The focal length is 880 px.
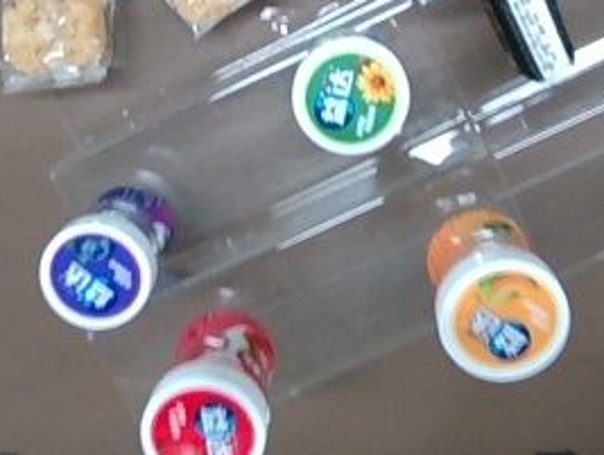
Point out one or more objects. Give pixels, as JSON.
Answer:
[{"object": "stepped clear rack", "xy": [351, 275]}]

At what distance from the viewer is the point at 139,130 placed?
583 mm

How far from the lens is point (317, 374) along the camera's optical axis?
62.5cm

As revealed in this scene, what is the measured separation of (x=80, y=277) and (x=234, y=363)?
0.306 ft

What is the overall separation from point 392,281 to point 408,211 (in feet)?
0.167

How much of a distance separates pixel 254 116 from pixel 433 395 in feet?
0.773

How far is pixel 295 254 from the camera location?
0.601 m

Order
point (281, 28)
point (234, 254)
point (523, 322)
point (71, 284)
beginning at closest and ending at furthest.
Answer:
point (523, 322) → point (71, 284) → point (281, 28) → point (234, 254)

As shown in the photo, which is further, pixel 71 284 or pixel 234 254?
pixel 234 254

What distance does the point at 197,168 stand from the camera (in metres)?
0.589

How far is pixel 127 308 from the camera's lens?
17.30 inches

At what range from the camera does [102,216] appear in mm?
440

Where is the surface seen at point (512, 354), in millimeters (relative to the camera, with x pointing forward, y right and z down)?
(370, 89, 53)

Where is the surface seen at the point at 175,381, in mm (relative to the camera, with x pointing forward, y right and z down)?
(381, -54, 65)

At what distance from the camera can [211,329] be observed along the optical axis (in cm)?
43.9

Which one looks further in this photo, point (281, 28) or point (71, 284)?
point (281, 28)

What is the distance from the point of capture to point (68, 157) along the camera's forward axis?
593 mm

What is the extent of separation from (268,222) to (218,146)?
6.2 centimetres
